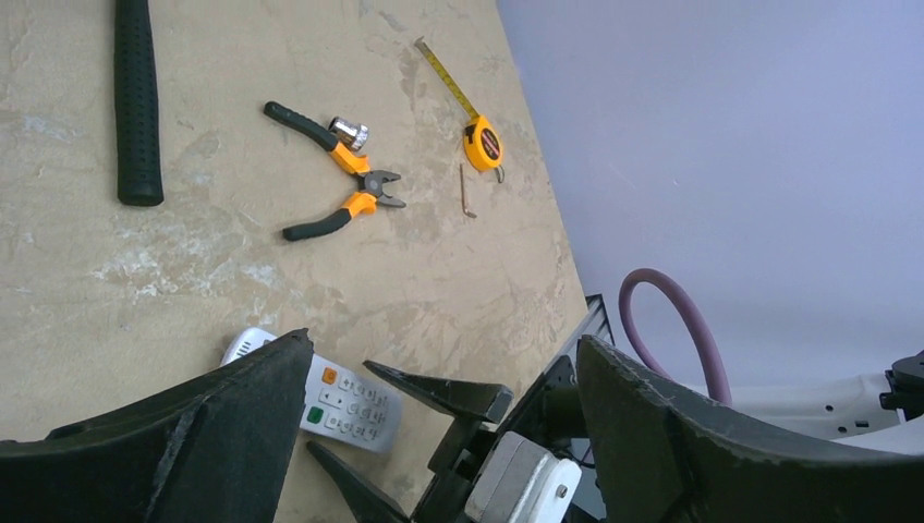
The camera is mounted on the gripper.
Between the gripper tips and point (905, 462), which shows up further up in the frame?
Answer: the gripper tips
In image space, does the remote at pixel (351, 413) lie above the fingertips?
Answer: no
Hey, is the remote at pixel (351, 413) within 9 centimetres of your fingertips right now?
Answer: no
